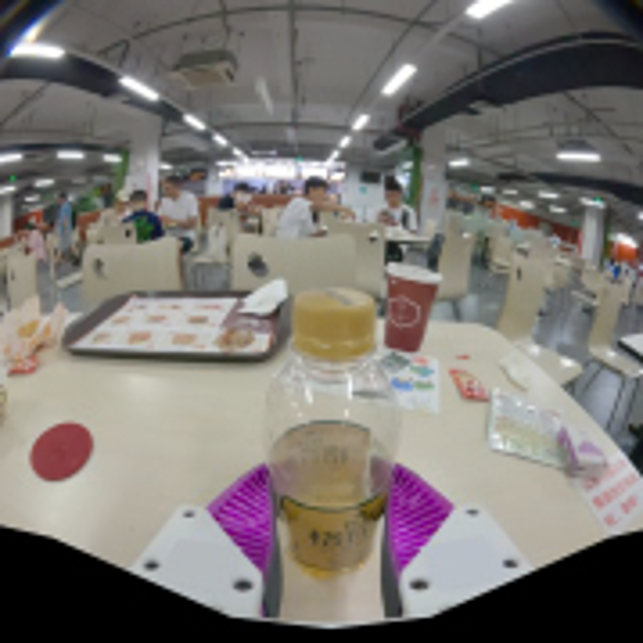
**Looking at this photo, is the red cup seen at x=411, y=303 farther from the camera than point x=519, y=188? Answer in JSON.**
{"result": false}

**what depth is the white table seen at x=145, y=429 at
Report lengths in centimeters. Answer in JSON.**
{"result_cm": 27.7}

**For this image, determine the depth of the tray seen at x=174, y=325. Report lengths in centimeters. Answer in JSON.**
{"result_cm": 51.1}

